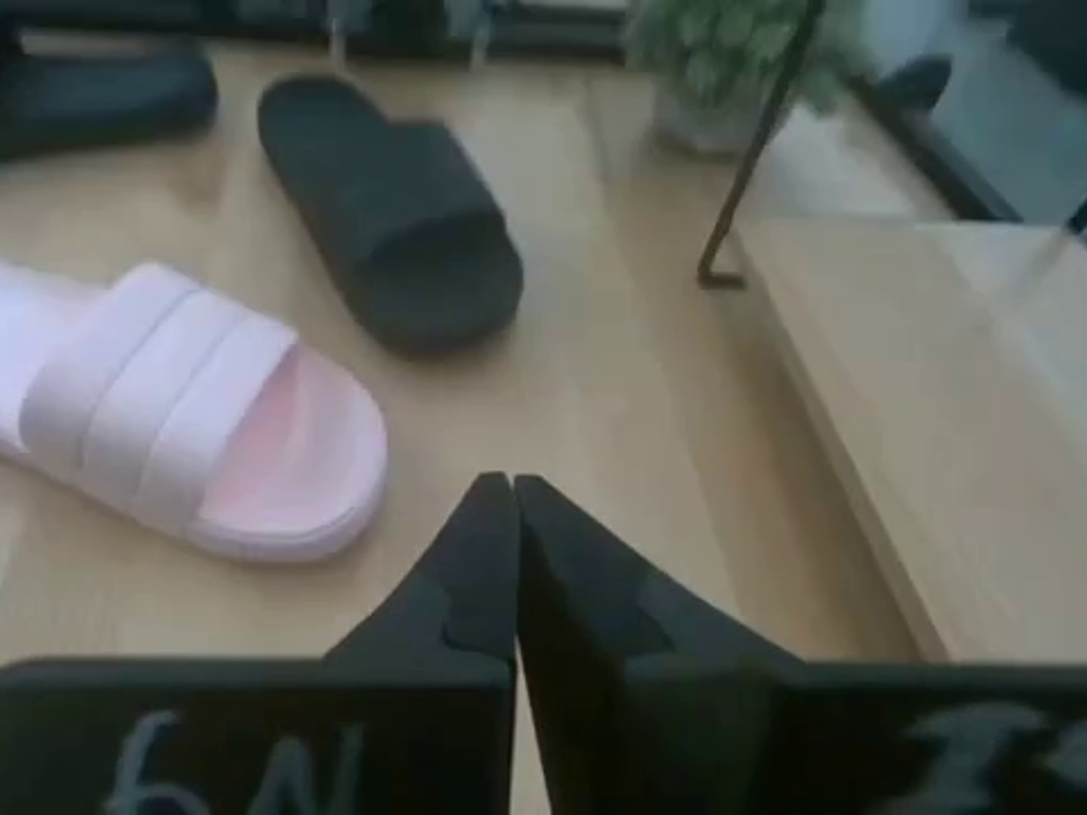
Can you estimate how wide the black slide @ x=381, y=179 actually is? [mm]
88 mm

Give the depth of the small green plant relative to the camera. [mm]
419 mm

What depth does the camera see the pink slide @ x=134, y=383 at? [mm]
262 mm

